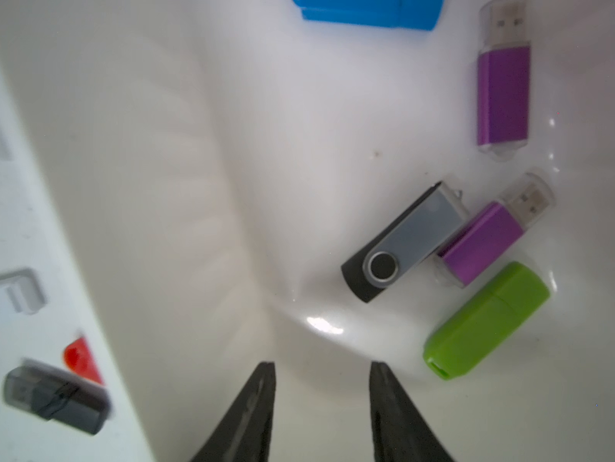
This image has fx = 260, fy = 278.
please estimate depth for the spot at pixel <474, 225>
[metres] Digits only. 0.107
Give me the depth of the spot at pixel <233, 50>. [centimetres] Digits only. 10.4
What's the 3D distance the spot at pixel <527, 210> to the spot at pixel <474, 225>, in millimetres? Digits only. 24
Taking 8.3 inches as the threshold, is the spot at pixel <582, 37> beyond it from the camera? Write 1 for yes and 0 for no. 0
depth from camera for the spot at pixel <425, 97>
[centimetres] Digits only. 10.2
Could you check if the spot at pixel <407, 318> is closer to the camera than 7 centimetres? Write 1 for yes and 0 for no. 0
